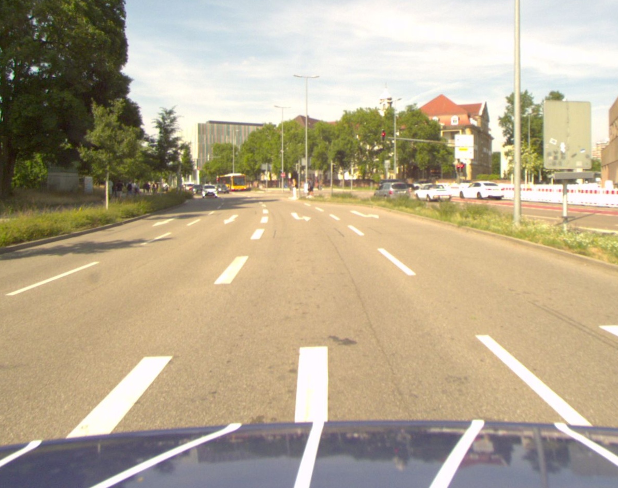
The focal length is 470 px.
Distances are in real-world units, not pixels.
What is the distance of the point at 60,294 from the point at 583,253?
9.30 m

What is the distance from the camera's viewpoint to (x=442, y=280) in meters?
7.74

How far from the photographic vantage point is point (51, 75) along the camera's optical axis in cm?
2763

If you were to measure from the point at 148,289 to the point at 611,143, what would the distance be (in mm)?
43210

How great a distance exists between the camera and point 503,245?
1106cm

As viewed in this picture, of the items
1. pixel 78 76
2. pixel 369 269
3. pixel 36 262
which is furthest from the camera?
pixel 78 76

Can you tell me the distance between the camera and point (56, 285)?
27.8 ft

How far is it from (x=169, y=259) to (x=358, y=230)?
688cm

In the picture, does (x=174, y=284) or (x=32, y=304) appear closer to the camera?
(x=32, y=304)

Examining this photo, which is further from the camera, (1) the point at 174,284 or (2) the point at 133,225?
(2) the point at 133,225

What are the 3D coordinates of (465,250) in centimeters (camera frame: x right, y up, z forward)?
(353, -12, 1066)

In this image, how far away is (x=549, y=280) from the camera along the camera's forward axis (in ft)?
24.6

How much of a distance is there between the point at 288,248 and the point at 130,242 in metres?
5.56

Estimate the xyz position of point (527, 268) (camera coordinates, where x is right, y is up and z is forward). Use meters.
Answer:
(3.93, -0.41, 8.58)

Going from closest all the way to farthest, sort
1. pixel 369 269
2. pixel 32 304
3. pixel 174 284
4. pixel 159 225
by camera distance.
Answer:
1. pixel 32 304
2. pixel 174 284
3. pixel 369 269
4. pixel 159 225

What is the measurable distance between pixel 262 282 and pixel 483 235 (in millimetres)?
6932

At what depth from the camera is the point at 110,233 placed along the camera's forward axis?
17.6m

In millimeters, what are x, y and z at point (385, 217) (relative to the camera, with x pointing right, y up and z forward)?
(3366, 1241, 20765)

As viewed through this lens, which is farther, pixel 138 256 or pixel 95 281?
pixel 138 256

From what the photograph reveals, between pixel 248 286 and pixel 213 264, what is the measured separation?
8.15 feet

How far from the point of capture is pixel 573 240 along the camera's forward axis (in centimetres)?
1055

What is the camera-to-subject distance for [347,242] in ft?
42.4

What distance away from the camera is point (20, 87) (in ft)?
89.4
